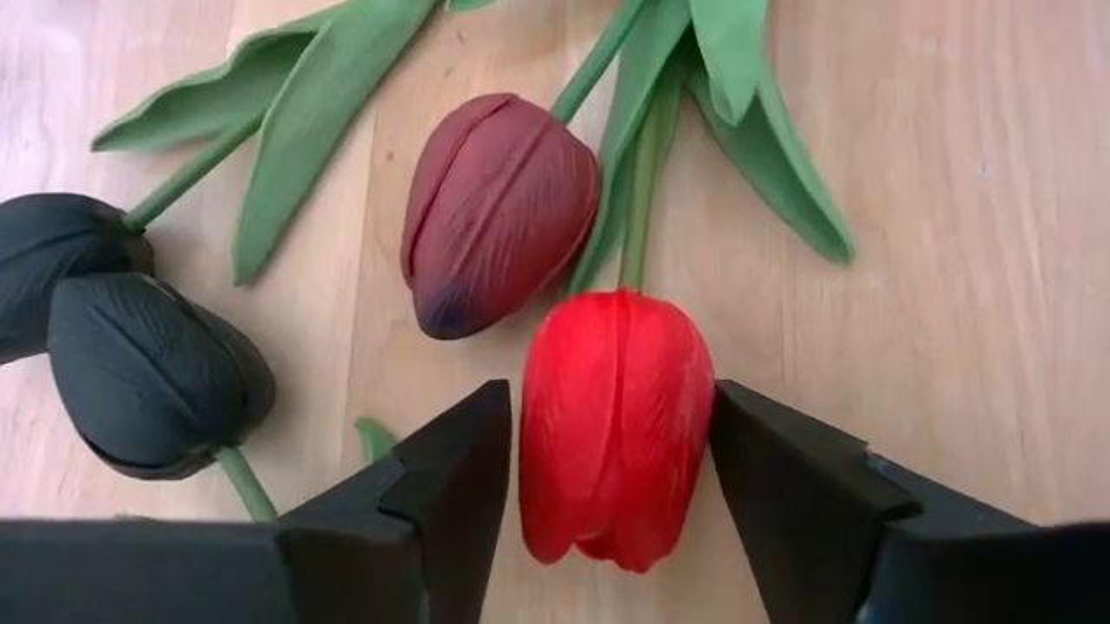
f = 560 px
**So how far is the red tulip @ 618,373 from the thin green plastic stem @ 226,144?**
About 11.8 cm

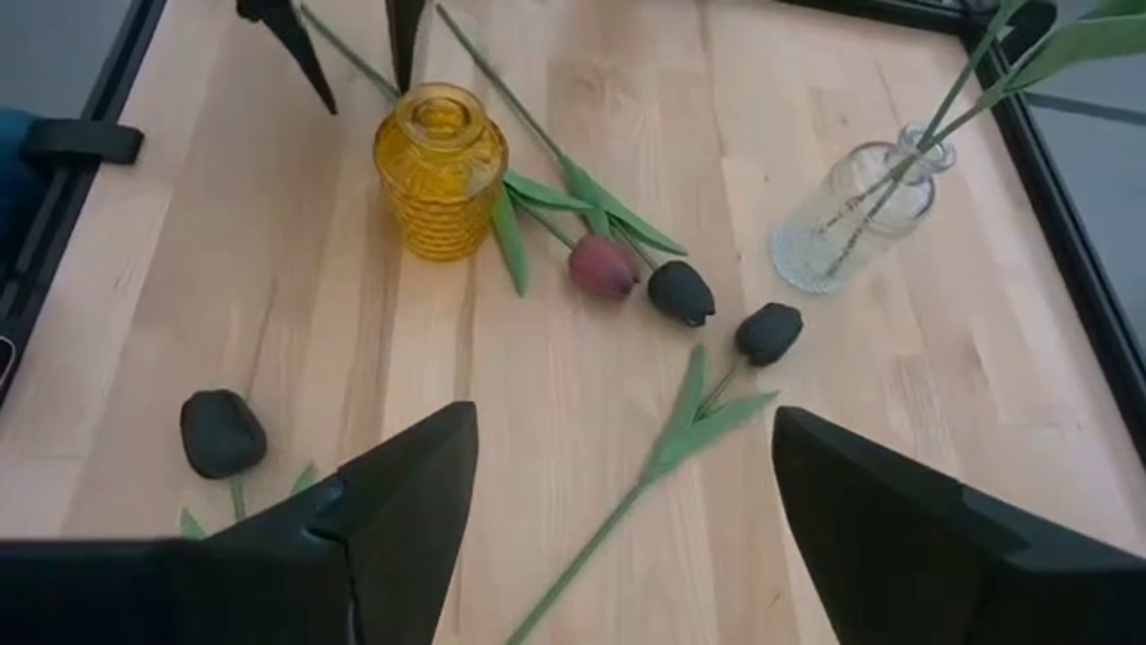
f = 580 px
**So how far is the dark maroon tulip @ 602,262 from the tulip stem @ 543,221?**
About 6.0 cm

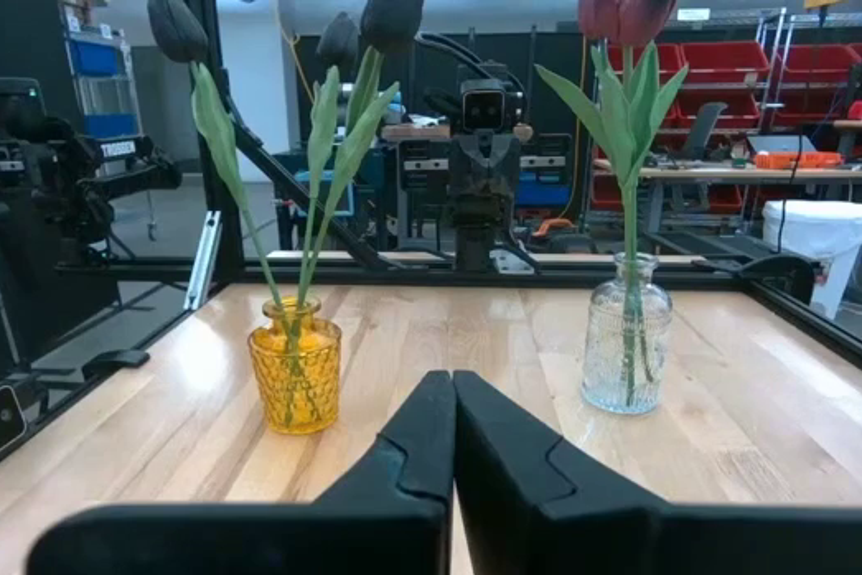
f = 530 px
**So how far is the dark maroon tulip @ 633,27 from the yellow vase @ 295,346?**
About 32.6 cm

